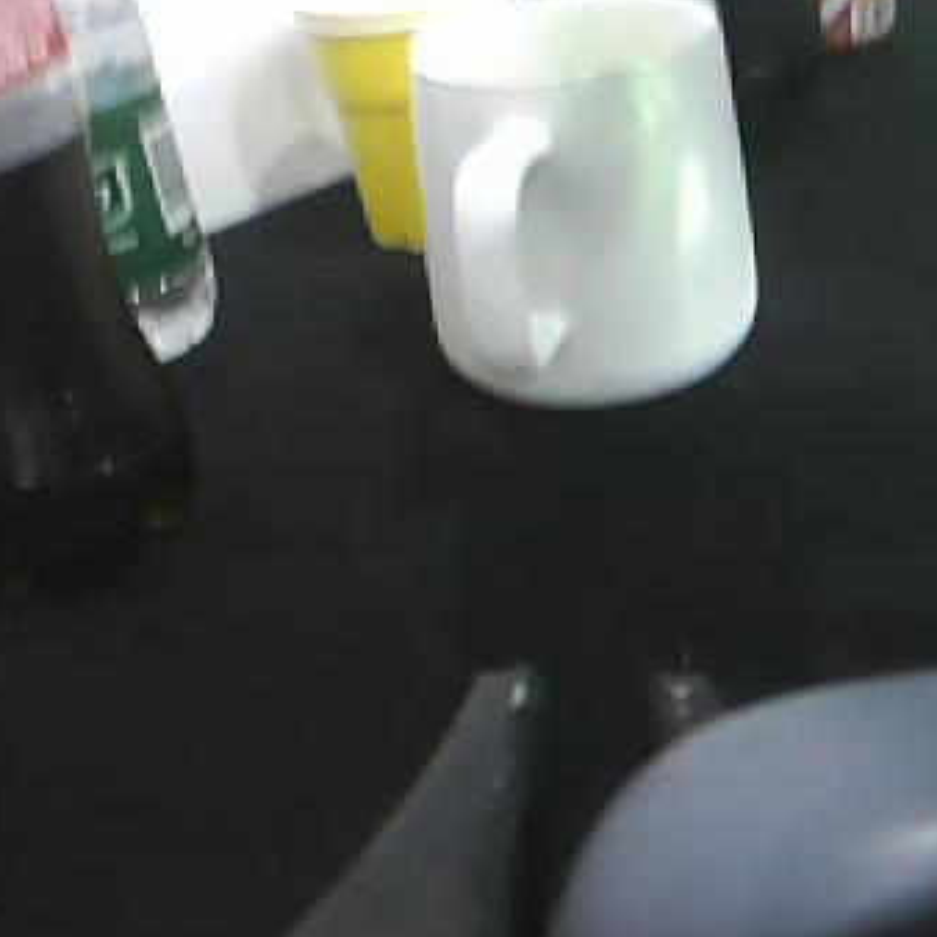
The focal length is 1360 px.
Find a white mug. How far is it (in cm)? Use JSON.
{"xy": [602, 192], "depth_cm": 31.4}
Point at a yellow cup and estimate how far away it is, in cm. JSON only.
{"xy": [370, 106], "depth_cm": 42.4}
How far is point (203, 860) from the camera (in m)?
0.22
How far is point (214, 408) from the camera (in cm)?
36.0
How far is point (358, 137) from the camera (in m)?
0.44
